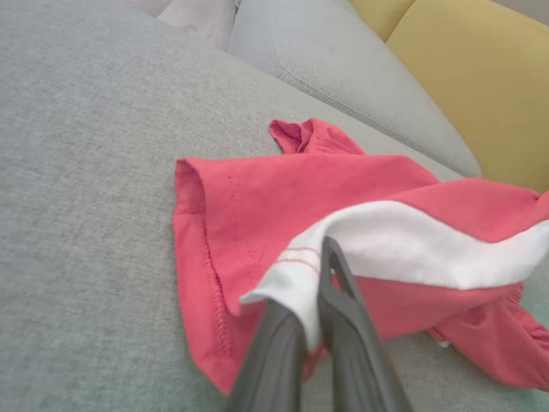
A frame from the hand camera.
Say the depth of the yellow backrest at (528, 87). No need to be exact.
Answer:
around 738 millimeters
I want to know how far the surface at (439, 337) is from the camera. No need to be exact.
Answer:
around 164 millimeters
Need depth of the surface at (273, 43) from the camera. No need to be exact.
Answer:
around 615 millimeters
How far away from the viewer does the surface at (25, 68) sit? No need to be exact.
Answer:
around 180 millimeters
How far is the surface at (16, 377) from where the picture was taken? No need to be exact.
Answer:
around 96 millimeters
